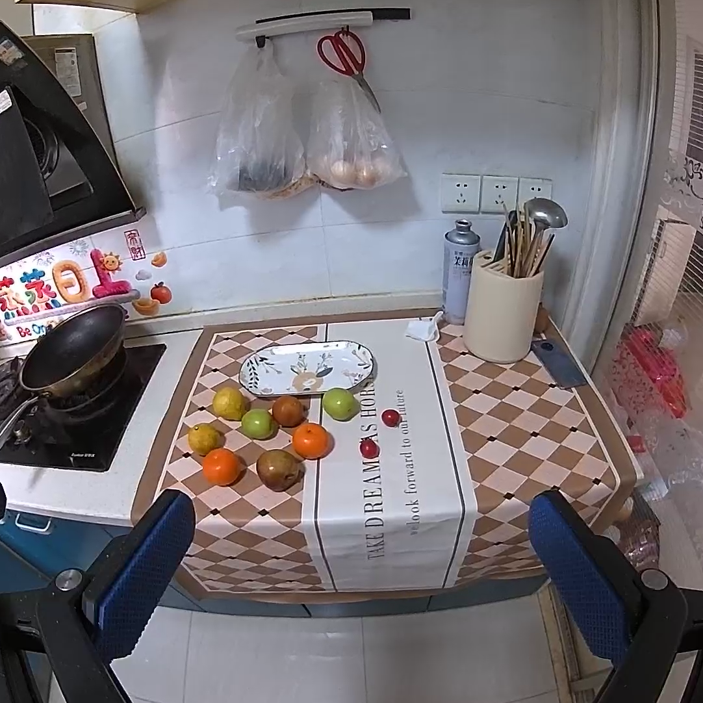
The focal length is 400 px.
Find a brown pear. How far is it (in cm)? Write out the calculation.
Location: (278, 470)
Edge pixels: (280, 449), (280, 491)
Apparent span = 491 - 449 = 42 px
Real span ≈ 6.6 cm
Distance = focal length · real span / apparent span = 400 · 6.6 / 42 = 62.9 cm
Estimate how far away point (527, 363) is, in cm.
79.9
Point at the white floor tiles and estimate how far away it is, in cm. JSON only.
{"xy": [338, 664], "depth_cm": 97.4}
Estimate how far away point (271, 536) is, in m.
0.582
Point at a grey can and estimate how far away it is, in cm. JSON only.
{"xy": [459, 278], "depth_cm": 83.9}
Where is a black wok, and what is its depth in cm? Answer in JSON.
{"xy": [72, 346], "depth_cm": 81.4}
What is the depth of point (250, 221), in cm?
81.7
